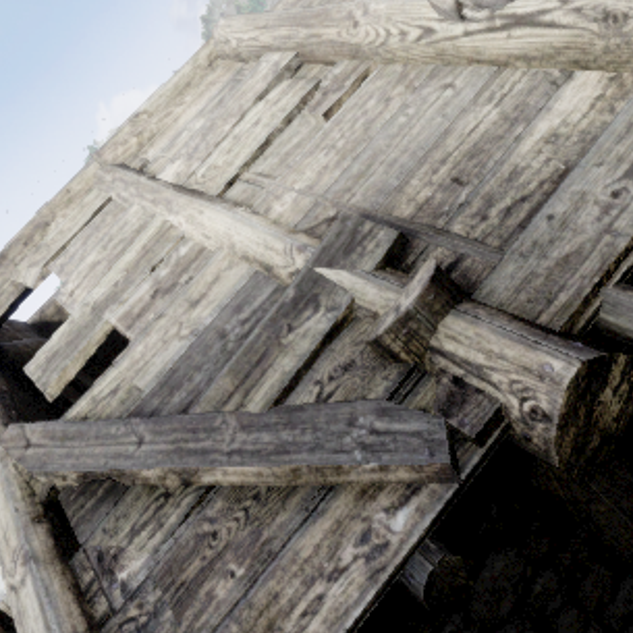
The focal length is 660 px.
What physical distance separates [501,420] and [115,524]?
2386 mm

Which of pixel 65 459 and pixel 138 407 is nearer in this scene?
pixel 65 459

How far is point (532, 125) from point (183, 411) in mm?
2771

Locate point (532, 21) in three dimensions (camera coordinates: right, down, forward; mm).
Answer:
(1361, -1830, 4173)

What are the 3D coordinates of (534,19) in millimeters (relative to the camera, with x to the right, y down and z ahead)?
(1368, -1836, 4157)

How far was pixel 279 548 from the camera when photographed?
310cm

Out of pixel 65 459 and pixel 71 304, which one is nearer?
pixel 65 459

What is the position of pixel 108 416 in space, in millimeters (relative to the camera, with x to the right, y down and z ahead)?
(-1410, 702, 4708)

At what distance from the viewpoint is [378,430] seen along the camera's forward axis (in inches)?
122

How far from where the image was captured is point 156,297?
5.44 meters

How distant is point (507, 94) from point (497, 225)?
1191 millimetres

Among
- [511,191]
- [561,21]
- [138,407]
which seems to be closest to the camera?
[511,191]

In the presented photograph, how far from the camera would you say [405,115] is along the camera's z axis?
4.89 meters

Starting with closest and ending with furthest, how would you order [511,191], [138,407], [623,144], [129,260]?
[623,144] → [511,191] → [138,407] → [129,260]

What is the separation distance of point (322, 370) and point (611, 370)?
1.56 m

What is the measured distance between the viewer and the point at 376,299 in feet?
11.9

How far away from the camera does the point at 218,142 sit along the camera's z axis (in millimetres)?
6365

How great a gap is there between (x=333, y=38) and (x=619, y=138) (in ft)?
10.8

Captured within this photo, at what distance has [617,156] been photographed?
11.0ft

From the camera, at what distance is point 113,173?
727 centimetres

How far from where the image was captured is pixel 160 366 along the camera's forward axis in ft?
15.5

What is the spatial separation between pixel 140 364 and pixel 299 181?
1.80 m
